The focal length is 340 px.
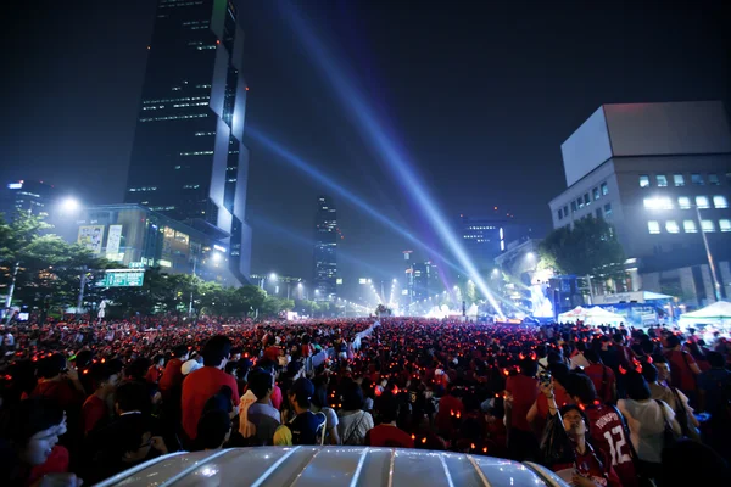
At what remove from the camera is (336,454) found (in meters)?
2.03

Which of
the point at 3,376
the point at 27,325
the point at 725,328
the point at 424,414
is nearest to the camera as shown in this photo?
the point at 424,414

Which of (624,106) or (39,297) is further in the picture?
(624,106)

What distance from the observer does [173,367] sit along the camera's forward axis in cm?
614

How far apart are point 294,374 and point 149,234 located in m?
88.6

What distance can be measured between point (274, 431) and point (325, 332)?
2019 centimetres

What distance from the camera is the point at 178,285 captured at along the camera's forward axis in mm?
57469

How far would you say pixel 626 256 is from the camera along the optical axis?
50.3 meters

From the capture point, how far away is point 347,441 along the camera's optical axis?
4.46 m

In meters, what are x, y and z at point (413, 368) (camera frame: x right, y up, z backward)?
(1.49, -3.86, -10.47)

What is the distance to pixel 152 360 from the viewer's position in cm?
943

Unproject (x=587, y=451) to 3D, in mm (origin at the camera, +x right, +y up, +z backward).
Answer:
(2249, -2101, -3428)

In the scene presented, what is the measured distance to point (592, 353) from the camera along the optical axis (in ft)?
26.1

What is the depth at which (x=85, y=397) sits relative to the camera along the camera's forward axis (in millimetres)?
5180

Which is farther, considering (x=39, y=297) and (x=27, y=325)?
(x=39, y=297)

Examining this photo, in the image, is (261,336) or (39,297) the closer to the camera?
(261,336)

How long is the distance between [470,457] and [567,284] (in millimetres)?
41611

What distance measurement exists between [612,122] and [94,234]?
108102 mm

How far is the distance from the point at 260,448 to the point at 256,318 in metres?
78.3

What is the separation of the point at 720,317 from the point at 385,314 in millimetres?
63739

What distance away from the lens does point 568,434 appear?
3471 millimetres

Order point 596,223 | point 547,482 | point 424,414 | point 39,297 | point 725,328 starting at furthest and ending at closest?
point 596,223, point 39,297, point 725,328, point 424,414, point 547,482

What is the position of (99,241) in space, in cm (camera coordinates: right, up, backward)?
(-5907, 41, -7519)
